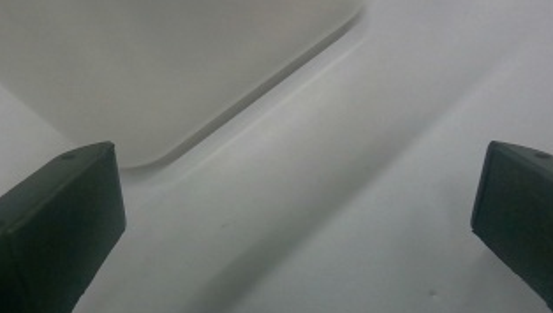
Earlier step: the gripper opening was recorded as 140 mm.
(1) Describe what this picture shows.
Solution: Two dark gripper fingers reach in from the left and right over a pale surface, with a smooth, light grey object with a rounded corner at the upper left.
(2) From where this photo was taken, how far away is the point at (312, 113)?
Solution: about 14.7 cm
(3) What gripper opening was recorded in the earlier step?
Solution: 140 mm
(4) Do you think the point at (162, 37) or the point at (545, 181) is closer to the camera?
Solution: the point at (545, 181)
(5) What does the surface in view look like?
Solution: It is a smooth, plain, whitish-grey surface with soft shadows on it.
